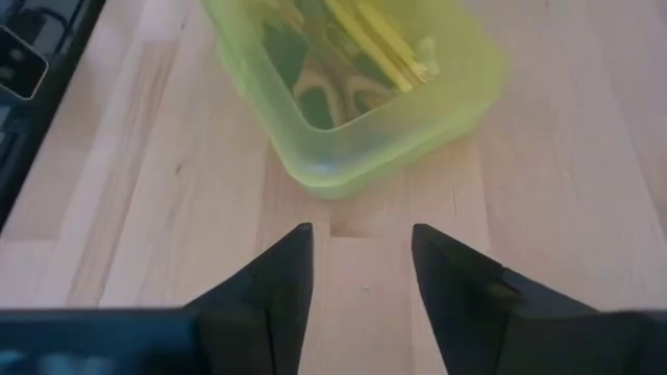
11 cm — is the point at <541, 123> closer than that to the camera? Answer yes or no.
no
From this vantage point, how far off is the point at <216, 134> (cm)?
24.4 cm
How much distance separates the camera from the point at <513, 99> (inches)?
9.1 in
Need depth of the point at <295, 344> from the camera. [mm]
85 mm
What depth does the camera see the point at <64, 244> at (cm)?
22.4 cm
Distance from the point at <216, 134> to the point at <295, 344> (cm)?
19.2 cm
